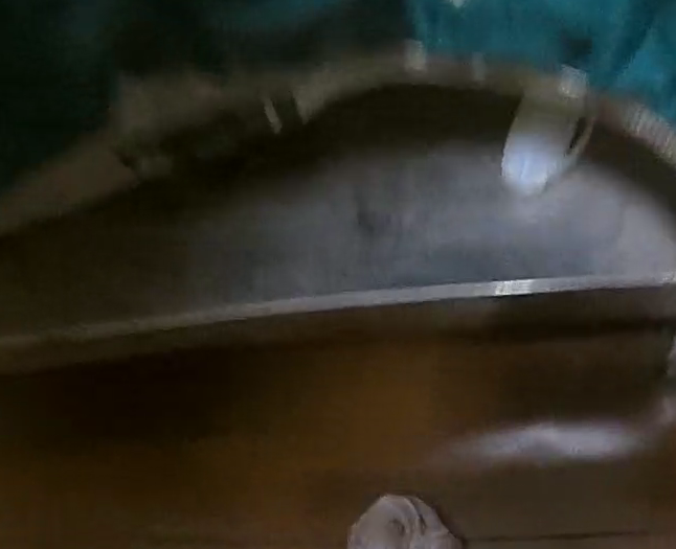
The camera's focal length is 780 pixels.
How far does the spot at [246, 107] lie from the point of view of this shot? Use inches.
8.8 inches
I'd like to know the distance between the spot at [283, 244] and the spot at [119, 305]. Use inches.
2.4 inches
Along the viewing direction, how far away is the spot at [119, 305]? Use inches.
10.1 inches
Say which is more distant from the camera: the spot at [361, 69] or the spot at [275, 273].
the spot at [275, 273]
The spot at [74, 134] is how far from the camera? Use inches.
6.3 inches
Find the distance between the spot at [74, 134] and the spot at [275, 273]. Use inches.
3.8 inches
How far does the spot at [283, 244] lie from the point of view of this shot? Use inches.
9.7 inches
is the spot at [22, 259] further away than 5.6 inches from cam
yep
